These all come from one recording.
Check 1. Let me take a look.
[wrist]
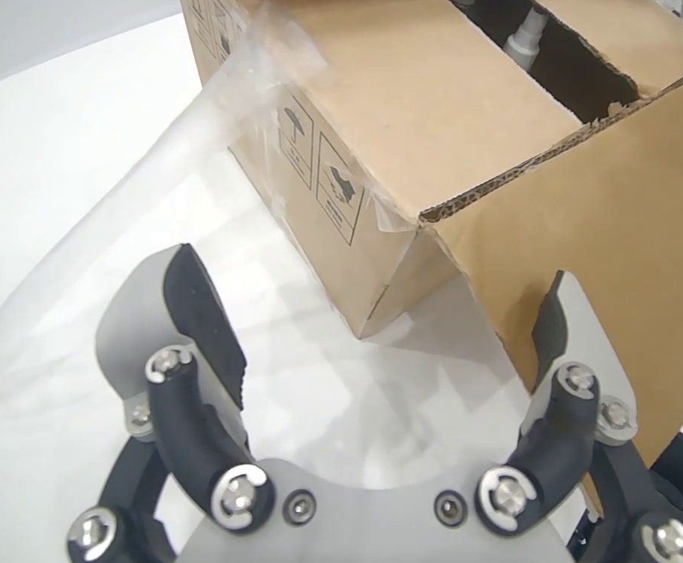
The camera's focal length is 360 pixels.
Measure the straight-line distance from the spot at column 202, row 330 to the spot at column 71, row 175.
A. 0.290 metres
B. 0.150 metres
A
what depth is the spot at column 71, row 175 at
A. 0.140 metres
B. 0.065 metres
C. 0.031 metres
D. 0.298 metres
D
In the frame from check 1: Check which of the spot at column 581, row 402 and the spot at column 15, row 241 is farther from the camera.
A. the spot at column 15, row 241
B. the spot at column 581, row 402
A
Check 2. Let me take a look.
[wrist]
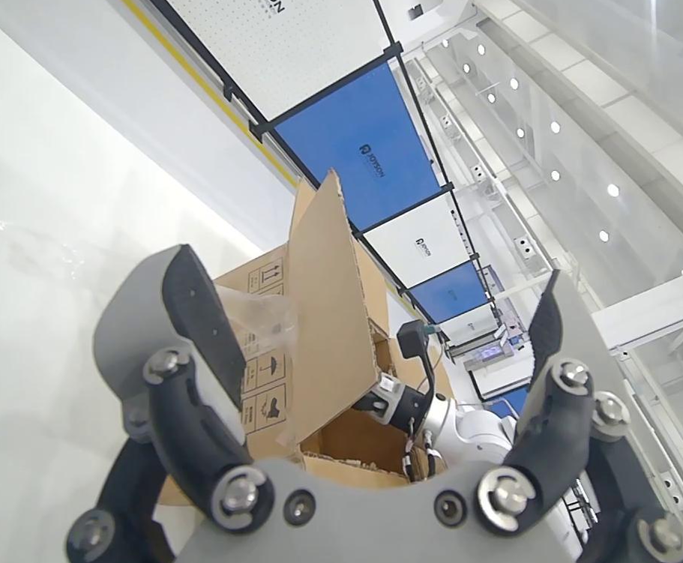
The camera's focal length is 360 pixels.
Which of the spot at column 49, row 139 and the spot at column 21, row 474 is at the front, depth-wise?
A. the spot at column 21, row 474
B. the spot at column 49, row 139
A
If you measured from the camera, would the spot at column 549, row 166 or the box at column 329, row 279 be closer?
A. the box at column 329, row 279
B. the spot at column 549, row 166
A
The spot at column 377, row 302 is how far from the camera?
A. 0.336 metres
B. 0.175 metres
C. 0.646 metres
C
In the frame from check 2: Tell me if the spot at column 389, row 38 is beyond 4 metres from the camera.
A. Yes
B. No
B
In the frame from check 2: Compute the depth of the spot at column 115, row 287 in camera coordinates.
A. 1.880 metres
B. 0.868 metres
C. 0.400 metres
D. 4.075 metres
C
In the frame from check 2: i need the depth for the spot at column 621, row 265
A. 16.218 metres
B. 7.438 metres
B
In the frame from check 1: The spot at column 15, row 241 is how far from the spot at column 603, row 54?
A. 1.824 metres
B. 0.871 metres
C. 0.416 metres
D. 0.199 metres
C
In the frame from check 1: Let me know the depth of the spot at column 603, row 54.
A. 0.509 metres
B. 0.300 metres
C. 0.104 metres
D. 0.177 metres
D
